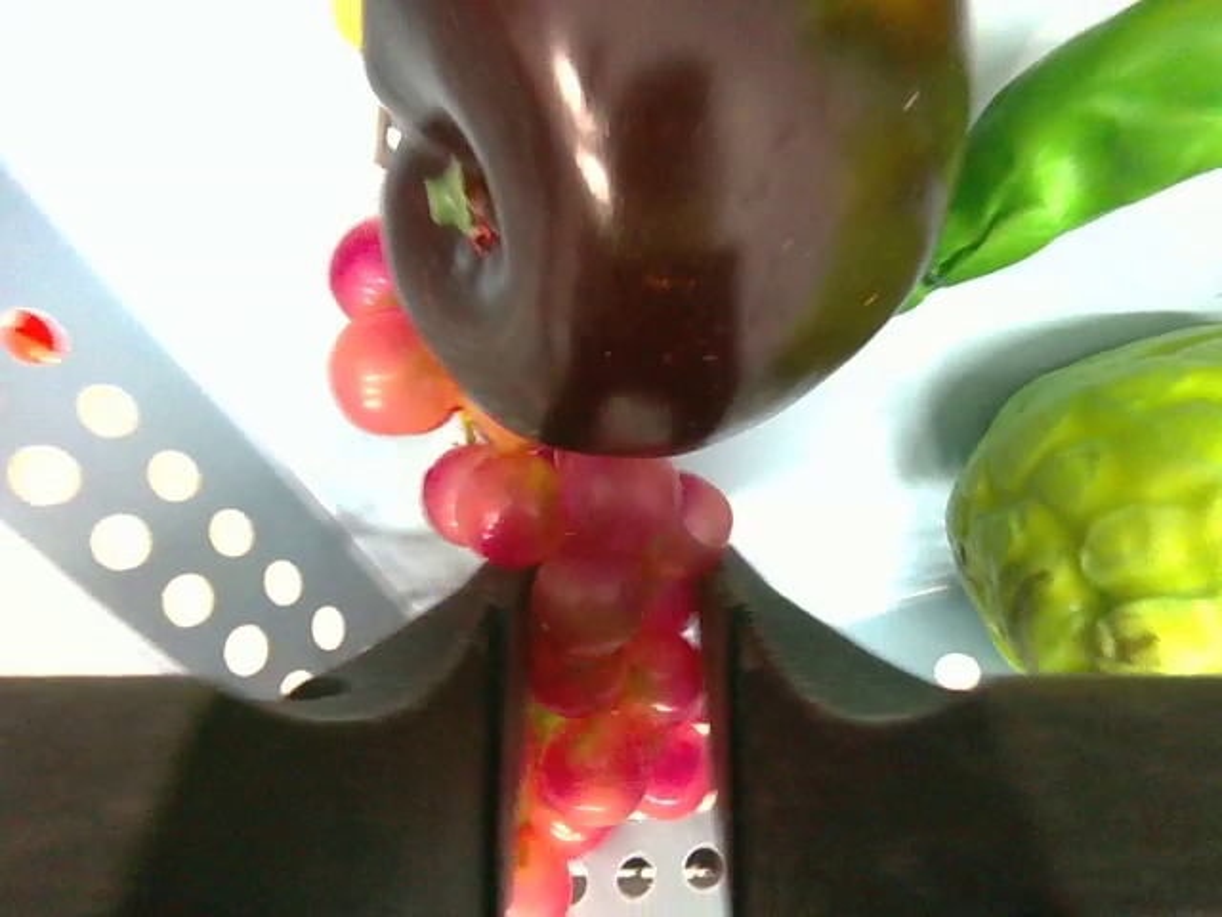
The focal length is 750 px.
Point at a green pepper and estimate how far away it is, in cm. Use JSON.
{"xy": [1114, 119], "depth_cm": 9.1}
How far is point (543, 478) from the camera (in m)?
0.112
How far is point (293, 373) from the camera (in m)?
0.136
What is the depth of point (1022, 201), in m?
0.097
